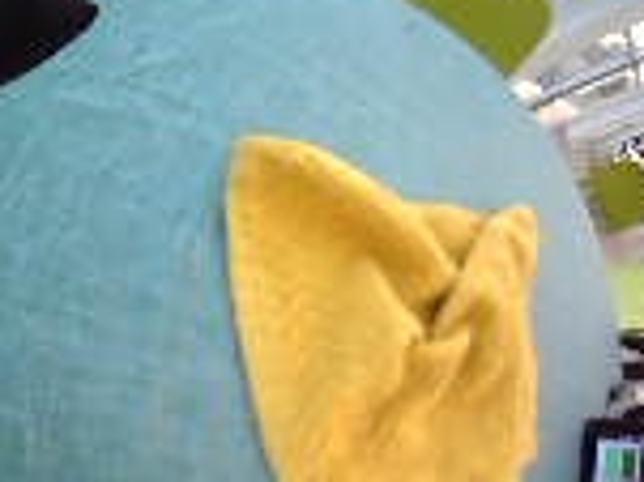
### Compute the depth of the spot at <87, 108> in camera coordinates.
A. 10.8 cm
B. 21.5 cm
A

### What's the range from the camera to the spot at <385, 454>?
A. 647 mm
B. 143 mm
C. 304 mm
B

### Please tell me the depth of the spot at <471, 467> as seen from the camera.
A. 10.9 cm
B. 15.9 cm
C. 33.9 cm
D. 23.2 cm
B

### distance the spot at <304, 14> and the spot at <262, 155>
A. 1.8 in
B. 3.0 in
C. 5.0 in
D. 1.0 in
C

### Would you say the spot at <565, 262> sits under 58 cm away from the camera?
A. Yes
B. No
A

